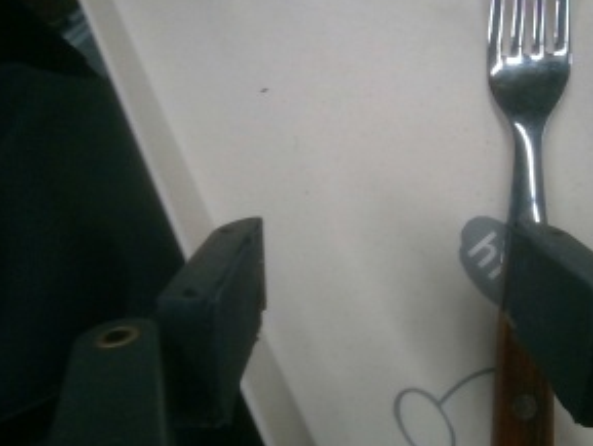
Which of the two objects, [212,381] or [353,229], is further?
[353,229]

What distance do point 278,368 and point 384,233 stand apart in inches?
2.22

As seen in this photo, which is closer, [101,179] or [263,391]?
[263,391]

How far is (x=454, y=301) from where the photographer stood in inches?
5.13

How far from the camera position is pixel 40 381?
0.20 metres

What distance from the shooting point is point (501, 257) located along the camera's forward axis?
0.418 feet

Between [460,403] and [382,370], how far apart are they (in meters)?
0.02

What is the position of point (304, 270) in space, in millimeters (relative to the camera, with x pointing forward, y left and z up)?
(152, -3, -16)

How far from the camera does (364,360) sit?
0.14 metres

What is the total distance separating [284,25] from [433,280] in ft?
0.37

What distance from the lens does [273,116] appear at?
0.552 feet

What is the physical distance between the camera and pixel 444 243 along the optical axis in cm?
13.5

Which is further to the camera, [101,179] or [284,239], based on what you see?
[101,179]

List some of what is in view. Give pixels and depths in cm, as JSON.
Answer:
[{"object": "wooden handle", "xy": [526, 405], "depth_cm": 10.2}]

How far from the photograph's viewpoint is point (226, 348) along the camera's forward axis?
0.07 meters

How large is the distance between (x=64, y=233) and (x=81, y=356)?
168mm

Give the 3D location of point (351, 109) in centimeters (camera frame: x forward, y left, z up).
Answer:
(15.6, -2.0, 4.0)

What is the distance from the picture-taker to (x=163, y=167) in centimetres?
17.5
